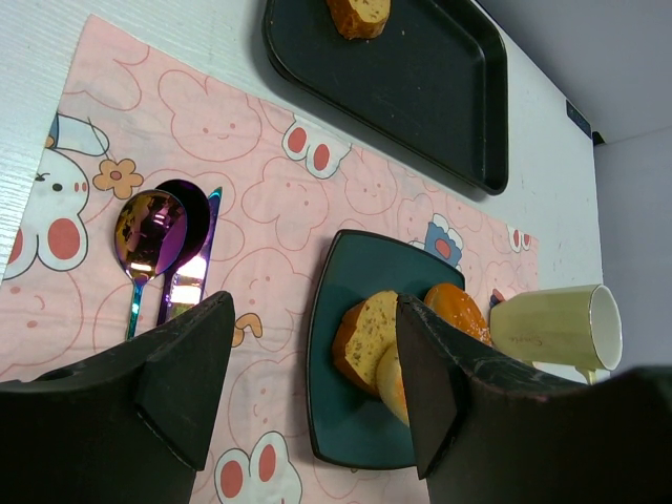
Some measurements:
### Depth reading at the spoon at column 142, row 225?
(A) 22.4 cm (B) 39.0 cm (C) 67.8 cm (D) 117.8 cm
(A)

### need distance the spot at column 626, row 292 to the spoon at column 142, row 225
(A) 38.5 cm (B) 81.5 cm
(B)

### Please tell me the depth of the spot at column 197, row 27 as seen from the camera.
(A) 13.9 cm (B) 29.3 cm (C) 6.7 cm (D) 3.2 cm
(B)

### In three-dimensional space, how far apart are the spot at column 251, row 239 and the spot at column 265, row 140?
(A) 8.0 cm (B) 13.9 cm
(A)

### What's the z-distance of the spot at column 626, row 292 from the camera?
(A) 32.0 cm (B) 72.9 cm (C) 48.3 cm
(B)

